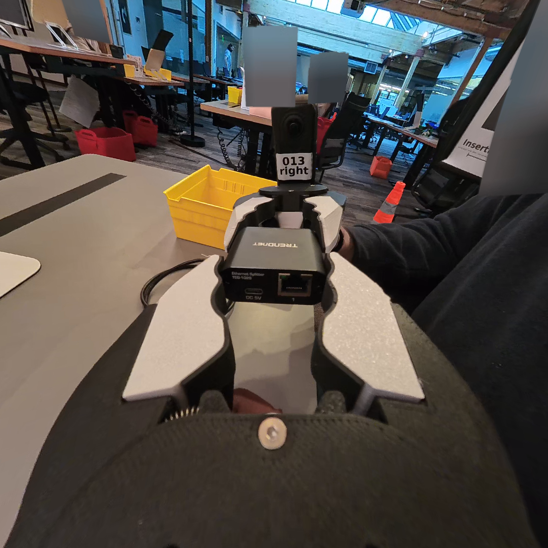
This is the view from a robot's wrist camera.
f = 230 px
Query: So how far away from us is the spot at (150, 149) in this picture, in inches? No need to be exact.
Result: It's roughly 119 inches from the lens.
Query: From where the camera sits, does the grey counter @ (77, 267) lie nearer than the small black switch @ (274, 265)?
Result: nope
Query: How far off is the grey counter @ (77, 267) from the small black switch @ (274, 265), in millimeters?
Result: Looks like 433 millimeters.
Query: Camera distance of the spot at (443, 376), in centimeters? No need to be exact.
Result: The spot at (443, 376) sits about 6 centimeters away.
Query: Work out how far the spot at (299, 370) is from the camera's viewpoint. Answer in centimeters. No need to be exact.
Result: The camera is 32 centimeters from the spot at (299, 370).
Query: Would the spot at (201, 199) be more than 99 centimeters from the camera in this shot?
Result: nope
